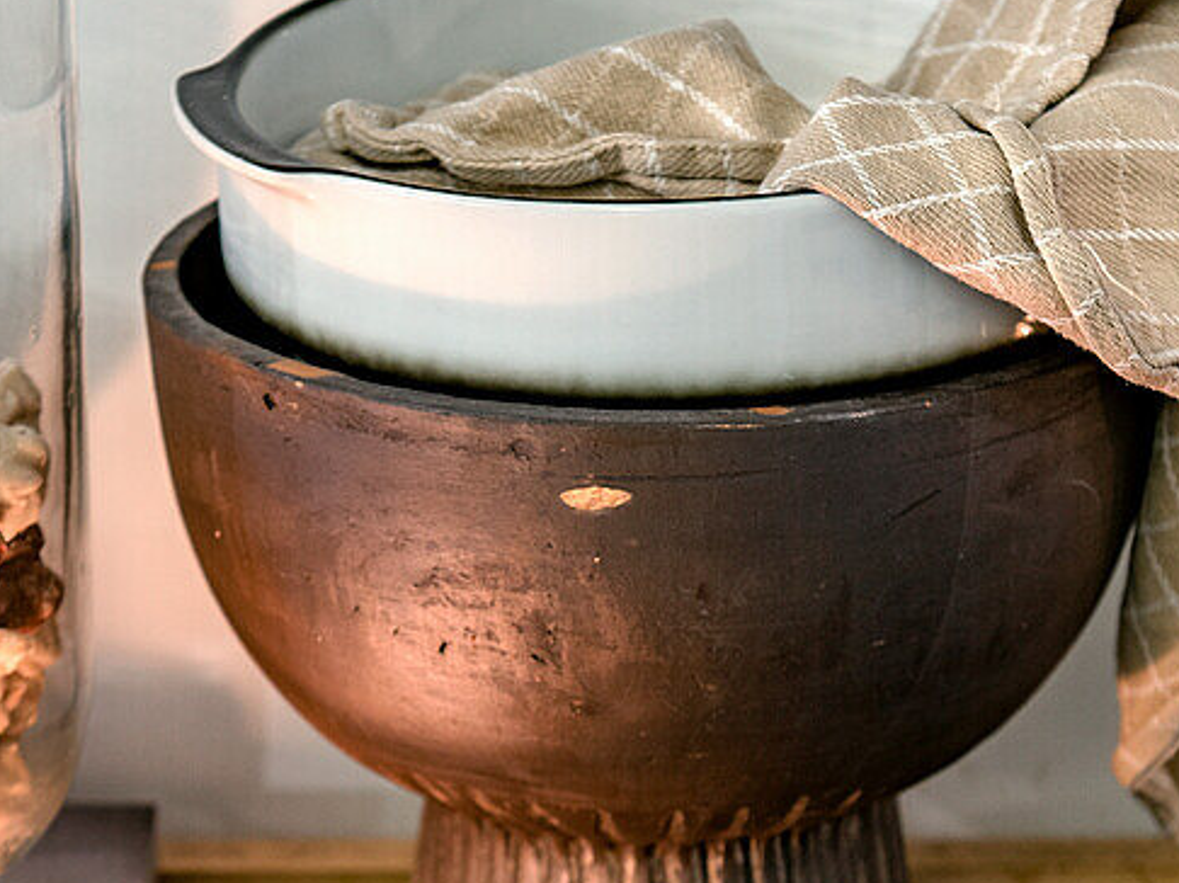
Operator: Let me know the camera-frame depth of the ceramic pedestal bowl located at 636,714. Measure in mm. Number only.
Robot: 1041
